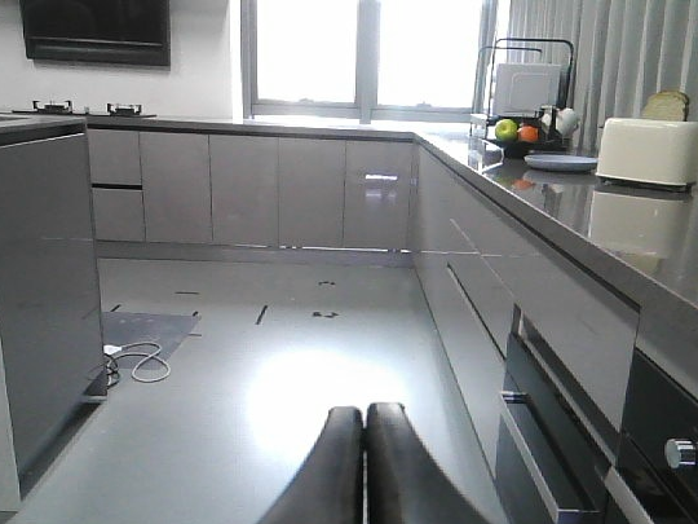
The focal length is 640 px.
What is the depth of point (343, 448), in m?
0.10
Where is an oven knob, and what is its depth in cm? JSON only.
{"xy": [683, 453], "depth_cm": 68.0}
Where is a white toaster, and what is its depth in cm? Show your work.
Pixel: (645, 152)
Opposite edges: (646, 184), (652, 120)
Span in pixels = √((652 − 646)² + (184 − 120)²) = 64 px
True span ≈ 14.7 cm
Distance = focal length × true span ÷ span in pixels = 640 × 14.7 ÷ 64 = 147.0 cm
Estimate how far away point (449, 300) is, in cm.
242.6
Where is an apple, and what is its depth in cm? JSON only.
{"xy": [504, 128], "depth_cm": 220.9}
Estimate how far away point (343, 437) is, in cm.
10.1
